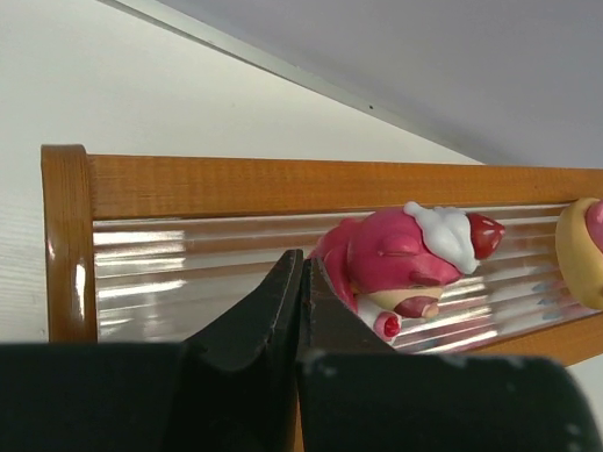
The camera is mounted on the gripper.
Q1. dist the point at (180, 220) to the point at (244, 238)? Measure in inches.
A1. roughly 1.0 in

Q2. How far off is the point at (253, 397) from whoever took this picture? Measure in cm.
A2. It's 4.8 cm away.

